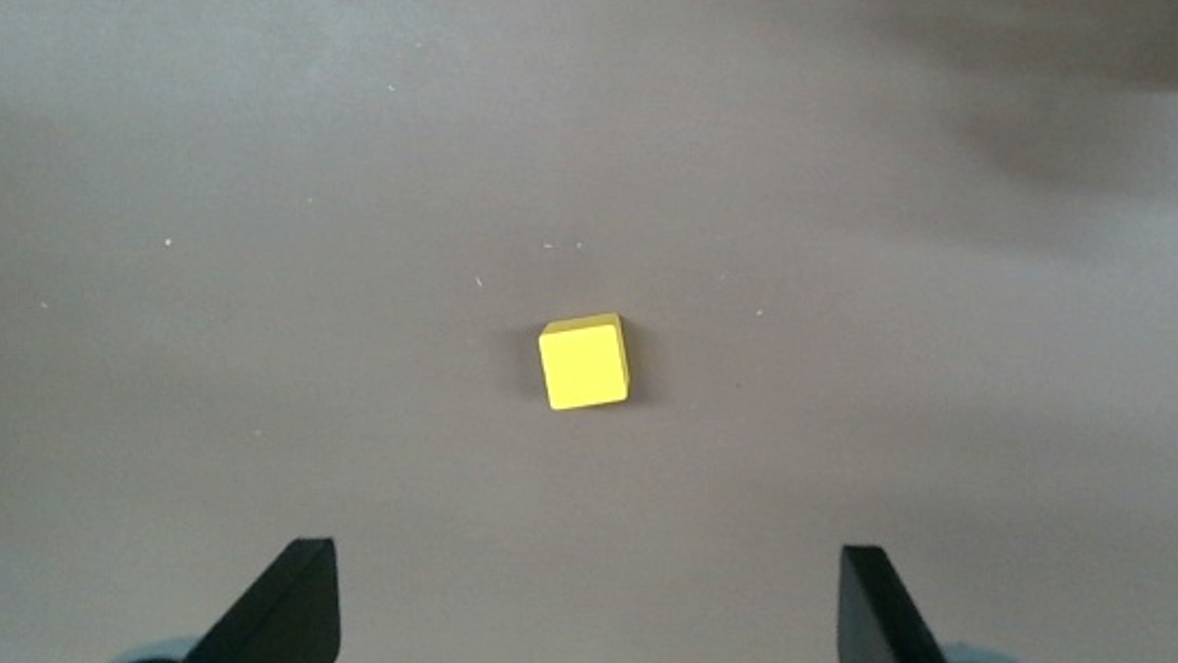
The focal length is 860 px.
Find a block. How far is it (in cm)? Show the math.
Location: (589, 363)
Edges: (578, 319), (592, 406)
Size in the image = sqrt((592 - 578)**2 + (406 - 319)**2) = 88 px
Real size ~ 5.6 cm
Depth = focal length * real size / size in the image = 860 * 5.6 / 88 = 54.7 cm
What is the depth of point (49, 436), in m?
0.61
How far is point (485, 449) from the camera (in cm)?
60.0
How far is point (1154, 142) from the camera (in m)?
0.56
